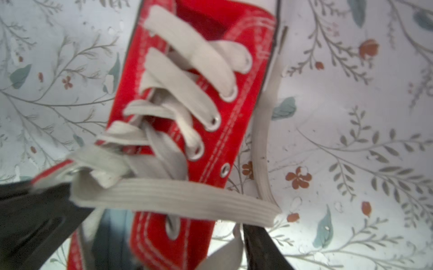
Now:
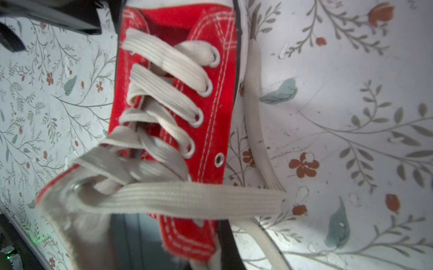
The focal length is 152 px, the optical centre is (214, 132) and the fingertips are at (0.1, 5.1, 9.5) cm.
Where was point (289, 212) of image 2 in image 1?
[284, 220]
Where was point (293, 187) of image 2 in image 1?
[288, 197]
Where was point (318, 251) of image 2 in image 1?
[307, 251]
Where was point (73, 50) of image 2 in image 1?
[24, 30]
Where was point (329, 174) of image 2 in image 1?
[319, 185]
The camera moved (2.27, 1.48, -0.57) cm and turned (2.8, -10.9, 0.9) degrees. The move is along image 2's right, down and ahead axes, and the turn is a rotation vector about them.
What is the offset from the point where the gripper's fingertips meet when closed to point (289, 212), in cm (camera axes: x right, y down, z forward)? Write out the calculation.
In image 1: (284, 220)
Lens distortion: small
With the camera's turn undone = (284, 220) rotated by (-2.8, 10.9, -0.9) degrees = (328, 240)
Disparity in x = 328 - 289 = 39 px
Pixels from centre = 328 - 214 = 114 px
Depth = (focal length · move right - pixels from centre · move ahead) / disparity = (152 · 2.27 - 114 · (-0.57)) / 39 = (345.04 - (-64.98)) / 39 = 410.02 / 39 = 10.5 cm
Right of the camera ≈ 5.2 cm
Down from the camera ≈ 5.2 cm
From the fingertips = (right, down, depth) - fingertips = (5.2, 5.2, 10.5) - (0.1, 5.1, 9.5) = (5.1, 0.1, 1.0) cm
Is that point where the fingertips would close? no
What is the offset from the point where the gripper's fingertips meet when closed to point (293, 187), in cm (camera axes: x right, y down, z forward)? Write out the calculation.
In image 1: (288, 197)
Lens distortion: small
With the camera's turn undone = (288, 197) rotated by (-2.8, 10.9, -0.9) degrees = (332, 213)
Disparity in x = 332 - 293 = 39 px
Pixels from centre = 332 - 214 = 118 px
Depth = (focal length · move right - pixels from centre · move ahead) / disparity = (152 · 2.27 - 118 · (-0.57)) / 39 = (345.04 - (-67.26)) / 39 = 412.3 / 39 = 10.6 cm
Right of the camera ≈ 5.5 cm
Down from the camera ≈ 3.6 cm
From the fingertips = (right, down, depth) - fingertips = (5.5, 3.6, 10.6) - (0.1, 5.1, 9.5) = (5.4, -1.5, 1.1) cm
Is that point where the fingertips would close? no
